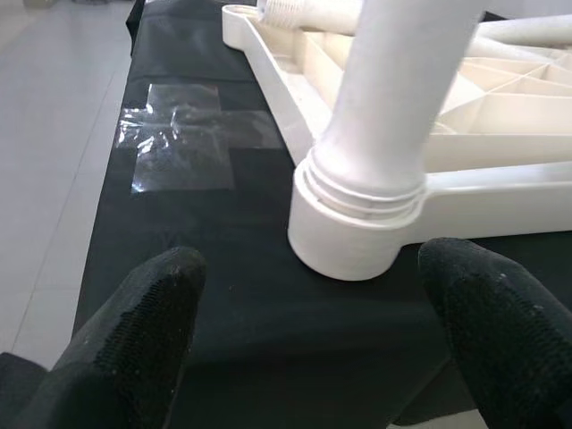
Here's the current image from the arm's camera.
<question>The spot at pixel [256, 247] from the socket located at [349, 237], distance in mm? No need to be exact. Tell me briefly.</question>
<answer>Somewhere around 57 mm.</answer>
<question>How far off is the socket located at [349, 237] from whoever took this picture in mm? No need to be exact. Tell me briefly.</question>
<answer>About 160 mm from the camera.</answer>
<question>which one is more distant the spot at pixel [130, 228] or the spot at pixel [278, 33]
Tell me briefly.</question>
<answer>The spot at pixel [278, 33] is deeper.</answer>
<question>Which is the closer of the two, the spot at pixel [300, 23] or the spot at pixel [120, 134]? Tell me briefly.</question>
<answer>the spot at pixel [120, 134]</answer>
<question>Depth reading at the spot at pixel [256, 247] in mm? No need to be exact. Tell me briefly.</question>
<answer>It's 195 mm away.</answer>
<question>Tell me the distance between the camera and the spot at pixel [543, 361]. Measure in mm. No need to be exact. Tell me briefly.</question>
<answer>59 mm, roughly.</answer>
<question>is the spot at pixel [189, 229] further away than 500 mm from cam</question>
<answer>No</answer>
